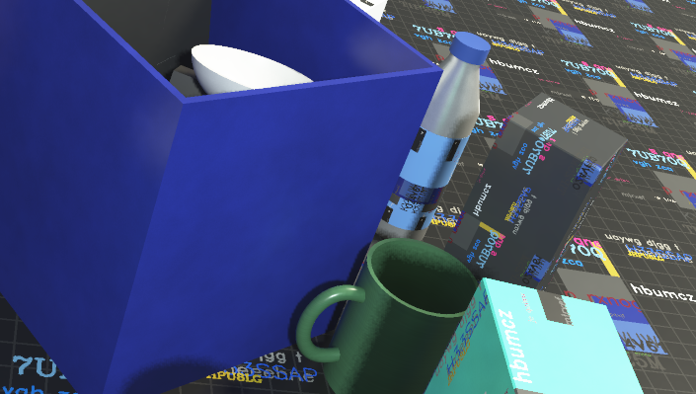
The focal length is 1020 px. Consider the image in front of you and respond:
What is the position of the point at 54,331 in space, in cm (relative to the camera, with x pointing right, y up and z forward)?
(-17.9, -8.2, 62.6)

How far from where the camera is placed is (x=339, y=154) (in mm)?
613

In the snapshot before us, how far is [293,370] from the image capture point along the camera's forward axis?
0.697 m

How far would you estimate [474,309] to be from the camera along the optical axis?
45.8 cm

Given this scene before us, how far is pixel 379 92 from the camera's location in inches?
23.71

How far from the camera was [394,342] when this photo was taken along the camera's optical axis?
0.652 m

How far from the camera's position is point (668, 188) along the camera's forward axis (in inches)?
45.10

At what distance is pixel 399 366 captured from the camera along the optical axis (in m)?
0.661

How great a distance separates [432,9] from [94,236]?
881mm

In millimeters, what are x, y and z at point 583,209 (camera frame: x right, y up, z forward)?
(159, -9, 685)

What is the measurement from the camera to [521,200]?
0.670 m

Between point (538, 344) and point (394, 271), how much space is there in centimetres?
28.9

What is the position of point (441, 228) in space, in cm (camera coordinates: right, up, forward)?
(8.4, -2.8, 91.3)

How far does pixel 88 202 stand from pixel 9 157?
0.088 meters

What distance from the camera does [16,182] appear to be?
0.628 m

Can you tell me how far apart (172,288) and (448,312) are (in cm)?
21.4
